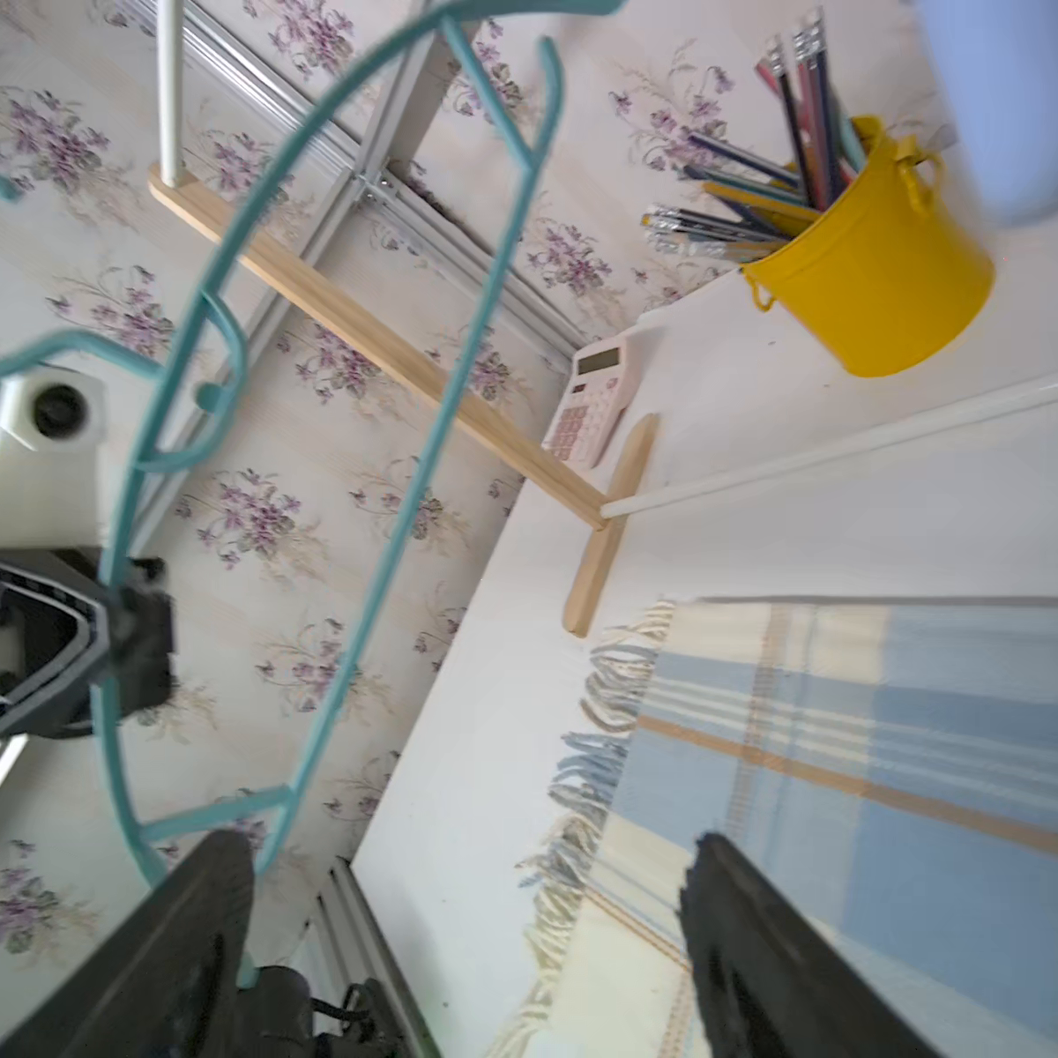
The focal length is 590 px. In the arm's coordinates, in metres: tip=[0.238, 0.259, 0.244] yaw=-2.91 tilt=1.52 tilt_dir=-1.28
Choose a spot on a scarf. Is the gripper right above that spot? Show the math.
Scarf: pixel (975, 778)
Spot straight below the gripper: below the picture
Offset right in the picture ≈ 0.032 m
Offset up in the picture ≈ 0.096 m
Picture right, in the arm's axes = (cos(yaw), sin(yaw)) = (cos(-2.91), sin(-2.91)) = (-0.973, -0.230)
Picture up, in the arm's axes = (-sin(yaw), cos(yaw)) = (0.230, -0.973)
Move = offset right * picture right + offset up * picture up = 0.032 * (-0.973, -0.230) + 0.096 * (0.230, -0.973) = (-0.009, -0.101) m
Goal = tip + move = (0.238, 0.259) + (-0.009, -0.101) = (0.229, 0.158) m
Length of the move = sqrt((-0.009)^2 + (-0.101)^2) = 0.101 m
Lined up (within 0.02 m)? 0.101 >= 0.02, so no
